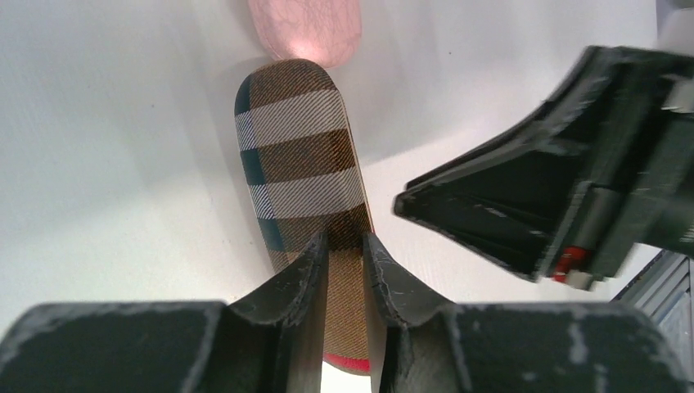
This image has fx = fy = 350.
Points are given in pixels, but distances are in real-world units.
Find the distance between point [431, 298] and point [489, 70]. 27.9 cm
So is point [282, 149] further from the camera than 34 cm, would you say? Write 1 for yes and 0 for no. 0
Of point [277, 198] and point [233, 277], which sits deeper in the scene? point [233, 277]
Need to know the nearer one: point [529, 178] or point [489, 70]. point [529, 178]
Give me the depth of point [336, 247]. 14.9 cm
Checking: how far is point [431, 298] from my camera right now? 7.9 cm
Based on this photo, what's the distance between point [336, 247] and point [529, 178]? 9.3 cm
